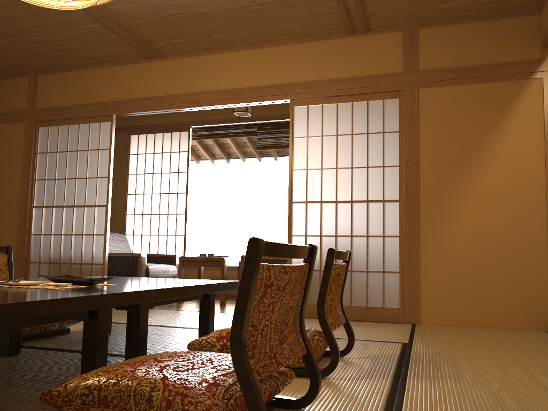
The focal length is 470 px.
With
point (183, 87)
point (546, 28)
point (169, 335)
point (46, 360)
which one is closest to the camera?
point (46, 360)

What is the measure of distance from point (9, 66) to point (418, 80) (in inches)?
167

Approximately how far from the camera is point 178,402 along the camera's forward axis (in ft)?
3.98

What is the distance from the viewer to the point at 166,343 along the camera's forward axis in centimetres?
272

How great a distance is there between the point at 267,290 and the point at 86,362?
955 mm

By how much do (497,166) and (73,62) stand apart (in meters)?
4.22

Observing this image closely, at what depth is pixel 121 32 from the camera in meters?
4.25

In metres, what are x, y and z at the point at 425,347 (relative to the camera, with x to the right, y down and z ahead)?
(0.88, 0.77, 2.77)

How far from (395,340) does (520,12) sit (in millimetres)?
2789

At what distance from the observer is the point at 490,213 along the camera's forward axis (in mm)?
3703

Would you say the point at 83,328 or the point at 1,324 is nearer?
the point at 1,324

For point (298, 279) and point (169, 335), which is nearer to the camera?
point (298, 279)

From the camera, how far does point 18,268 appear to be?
5044 millimetres

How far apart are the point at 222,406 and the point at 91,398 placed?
1.22 feet

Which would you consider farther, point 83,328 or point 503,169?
point 503,169

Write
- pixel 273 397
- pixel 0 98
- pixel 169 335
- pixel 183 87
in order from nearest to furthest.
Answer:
1. pixel 273 397
2. pixel 169 335
3. pixel 183 87
4. pixel 0 98

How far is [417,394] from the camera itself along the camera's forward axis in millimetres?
1777

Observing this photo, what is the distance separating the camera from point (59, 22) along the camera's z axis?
4114mm

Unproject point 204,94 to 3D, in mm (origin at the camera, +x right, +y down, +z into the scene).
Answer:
(-665, -1152, 4556)

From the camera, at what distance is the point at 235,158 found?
823cm

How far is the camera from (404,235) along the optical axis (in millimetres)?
3876

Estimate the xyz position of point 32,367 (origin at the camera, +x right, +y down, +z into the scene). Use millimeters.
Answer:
(-1054, 665, 2070)

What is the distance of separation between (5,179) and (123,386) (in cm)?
478
